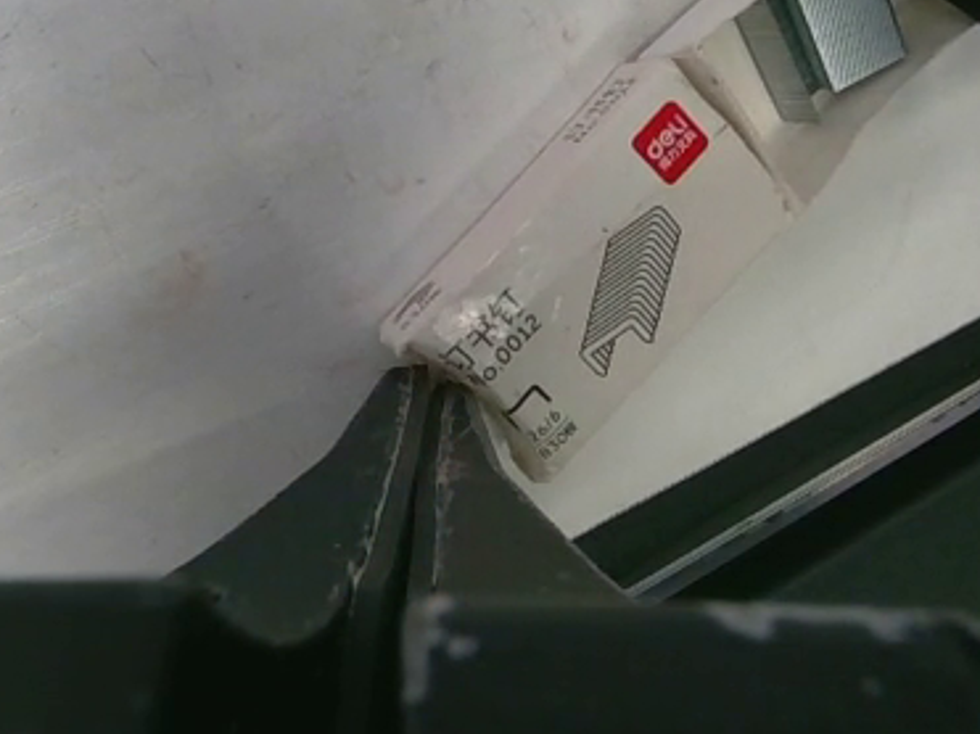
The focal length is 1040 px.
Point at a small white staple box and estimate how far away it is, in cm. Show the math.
Location: (632, 223)
Edges: (511, 186), (674, 337)
Apparent span = √((674 - 511)² + (337 - 186)²) = 222 px
True span ≈ 3.1 cm
Depth = focal length × true span / apparent span = 1040 × 3.1 / 222 = 14.5 cm
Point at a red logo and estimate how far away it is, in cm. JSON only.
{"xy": [672, 138], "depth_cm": 13.9}
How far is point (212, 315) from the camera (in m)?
0.138
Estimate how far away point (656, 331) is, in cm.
14.4
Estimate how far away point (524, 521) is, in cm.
9.1
